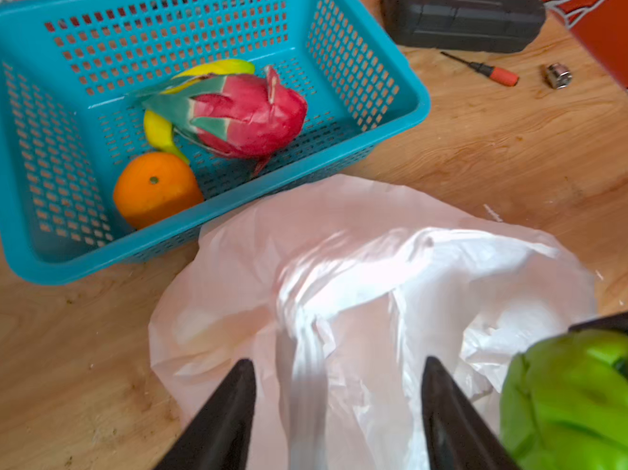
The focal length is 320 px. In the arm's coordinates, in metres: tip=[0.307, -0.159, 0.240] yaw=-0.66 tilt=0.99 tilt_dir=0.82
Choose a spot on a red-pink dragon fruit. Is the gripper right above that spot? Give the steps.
Red-pink dragon fruit: at (239, 113)
Going straight down, the gripper lands at: (297, 384)
Gap right in the image ≈ -0.070 m
Gap up in the image ≈ 0.209 m
Image right, in the arm's axes = (cos(yaw), sin(yaw)) = (cos(-0.66), sin(-0.66)) = (0.790, -0.613)
Image up, in the arm's axes = (-sin(yaw), cos(yaw)) = (0.613, 0.790)
Move = gap right · image right + gap up · image up = -0.070 · (0.790, -0.613) + 0.209 · (0.613, 0.790) = (0.073, 0.208) m
Target = tip + move = (0.307, -0.159) + (0.073, 0.208) = (0.380, 0.049) m
Length of the move = √(0.073² + 0.208²) = 0.220 m
Lined up (within 0.02 m)? 0.220 ≥ 0.02, so no
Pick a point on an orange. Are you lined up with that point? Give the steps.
Orange: at (156, 190)
Going straight down, the gripper lands at: (297, 384)
Gap right in the image ≈ -0.136 m
Gap up in the image ≈ 0.143 m
Image right, in the arm's axes = (cos(yaw), sin(yaw)) = (cos(-0.66), sin(-0.66)) = (0.790, -0.613)
Image up, in the arm's axes = (-sin(yaw), cos(yaw)) = (0.613, 0.790)
Move = gap right · image right + gap up · image up = -0.136 · (0.790, -0.613) + 0.143 · (0.613, 0.790) = (-0.020, 0.196) m
Target = tip + move = (0.307, -0.159) + (-0.020, 0.196) = (0.287, 0.037) m
Length of the move = √((-0.020)² + 0.196²) = 0.197 m
Lined up (within 0.02 m)? 0.197 ≥ 0.02, so no
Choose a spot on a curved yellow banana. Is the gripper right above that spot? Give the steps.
Curved yellow banana: at (156, 125)
Going straight down, the gripper lands at: (297, 384)
Gap right in the image ≈ -0.163 m
Gap up in the image ≈ 0.226 m
Image right, in the arm's axes = (cos(yaw), sin(yaw)) = (cos(-0.66), sin(-0.66)) = (0.790, -0.613)
Image up, in the arm's axes = (-sin(yaw), cos(yaw)) = (0.613, 0.790)
Move = gap right · image right + gap up · image up = -0.163 · (0.790, -0.613) + 0.226 · (0.613, 0.790) = (0.010, 0.278) m
Target = tip + move = (0.307, -0.159) + (0.010, 0.278) = (0.317, 0.119) m
Length of the move = √(0.010² + 0.278²) = 0.278 m
Lined up (within 0.02 m)? 0.278 ≥ 0.02, so no
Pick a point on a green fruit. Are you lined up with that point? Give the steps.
Green fruit: at (608, 417)
Going straight down, the gripper lands at: (297, 384)
Gap right in the image ≈ 0.088 m
Gap up in the image ≈ -0.012 m
Image right, in the arm's axes = (cos(yaw), sin(yaw)) = (cos(-0.66), sin(-0.66)) = (0.790, -0.613)
Image up, in the arm's axes = (-sin(yaw), cos(yaw)) = (0.613, 0.790)
Move = gap right · image right + gap up · image up = 0.088 · (0.790, -0.613) + (-0.012) · (0.613, 0.790) = (0.062, -0.063) m
Target = tip + move = (0.307, -0.159) + (0.062, -0.063) = (0.369, -0.222) m
Length of the move = √(0.062² + (-0.063)²) = 0.088 m
Lined up (within 0.02 m)? 0.088 ≥ 0.02, so no
